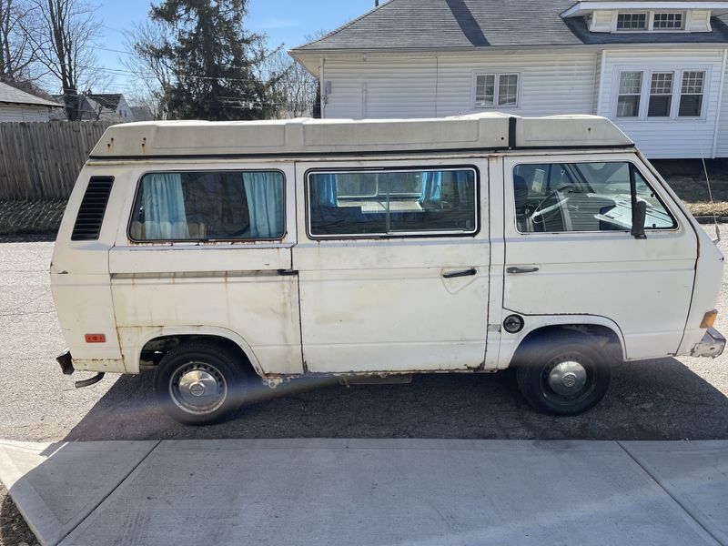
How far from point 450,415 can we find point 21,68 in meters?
39.1

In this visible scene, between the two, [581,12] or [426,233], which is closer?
[426,233]

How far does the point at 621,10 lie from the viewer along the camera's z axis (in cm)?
1602

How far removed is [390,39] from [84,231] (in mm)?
13739

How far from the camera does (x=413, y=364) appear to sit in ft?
12.8

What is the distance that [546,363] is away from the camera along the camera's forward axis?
3.94m

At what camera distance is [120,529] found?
297 cm

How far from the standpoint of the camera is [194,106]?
91.9 ft

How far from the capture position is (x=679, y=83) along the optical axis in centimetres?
1605

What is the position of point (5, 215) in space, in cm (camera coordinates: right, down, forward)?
(-883, -142, 1320)

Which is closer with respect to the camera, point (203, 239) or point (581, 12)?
point (203, 239)

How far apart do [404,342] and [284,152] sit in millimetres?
1576

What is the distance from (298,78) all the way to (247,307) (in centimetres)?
4146

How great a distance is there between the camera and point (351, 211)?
3.76 m

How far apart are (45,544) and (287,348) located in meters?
1.75

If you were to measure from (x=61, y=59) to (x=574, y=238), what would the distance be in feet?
128

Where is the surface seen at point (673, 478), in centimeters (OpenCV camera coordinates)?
(191, 127, 331)

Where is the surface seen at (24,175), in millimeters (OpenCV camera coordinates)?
(-9211, -2651, 14508)

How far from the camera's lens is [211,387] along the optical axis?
3953 millimetres

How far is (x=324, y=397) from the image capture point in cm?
456

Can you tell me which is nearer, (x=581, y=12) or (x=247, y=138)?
(x=247, y=138)
